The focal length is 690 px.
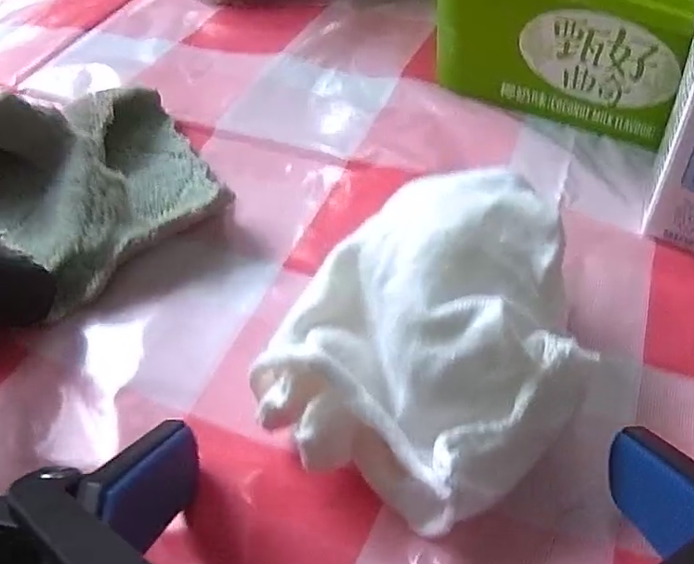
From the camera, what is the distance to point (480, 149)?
239mm

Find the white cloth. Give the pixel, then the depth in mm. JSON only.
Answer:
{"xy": [434, 315], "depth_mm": 138}

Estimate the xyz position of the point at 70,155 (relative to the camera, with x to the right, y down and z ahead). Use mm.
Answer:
(-88, -39, 205)

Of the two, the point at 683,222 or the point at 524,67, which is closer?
the point at 683,222

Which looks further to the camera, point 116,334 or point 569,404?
point 116,334

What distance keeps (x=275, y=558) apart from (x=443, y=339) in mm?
60

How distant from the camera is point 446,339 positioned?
0.136 metres

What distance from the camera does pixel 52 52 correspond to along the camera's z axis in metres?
0.304

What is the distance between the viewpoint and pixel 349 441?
138 millimetres

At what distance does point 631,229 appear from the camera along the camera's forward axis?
8.34 inches

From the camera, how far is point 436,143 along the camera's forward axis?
0.798 feet

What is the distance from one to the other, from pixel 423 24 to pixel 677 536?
0.876 feet

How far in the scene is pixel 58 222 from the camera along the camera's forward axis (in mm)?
195

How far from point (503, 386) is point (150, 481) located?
7.0cm

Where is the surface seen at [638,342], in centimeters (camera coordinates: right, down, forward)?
(8.1, 1.7, 18.1)

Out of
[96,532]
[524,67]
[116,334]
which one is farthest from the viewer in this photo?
[524,67]

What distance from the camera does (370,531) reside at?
0.476 ft

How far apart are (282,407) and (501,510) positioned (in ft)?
0.180
